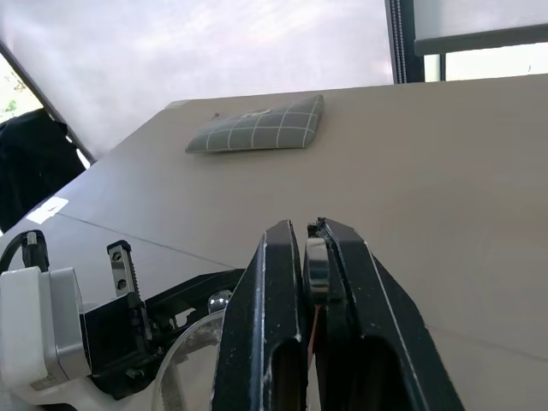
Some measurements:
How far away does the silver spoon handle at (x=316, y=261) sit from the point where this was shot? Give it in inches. About 2.6 inches.
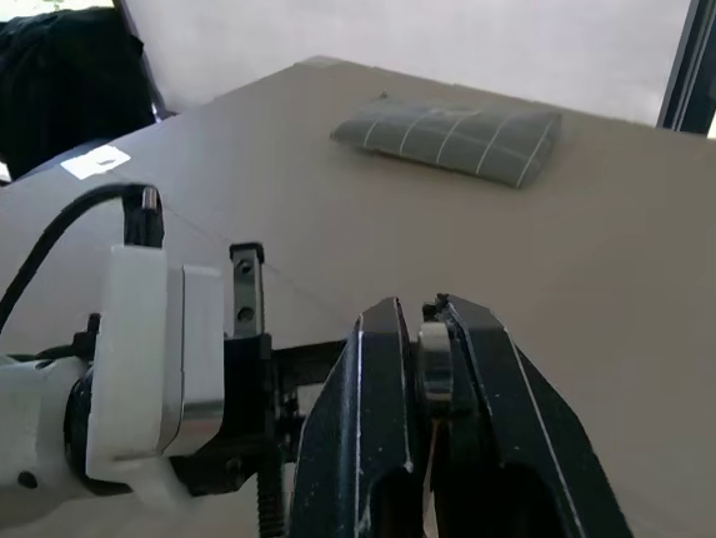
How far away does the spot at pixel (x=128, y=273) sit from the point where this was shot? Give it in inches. About 4.5 inches.
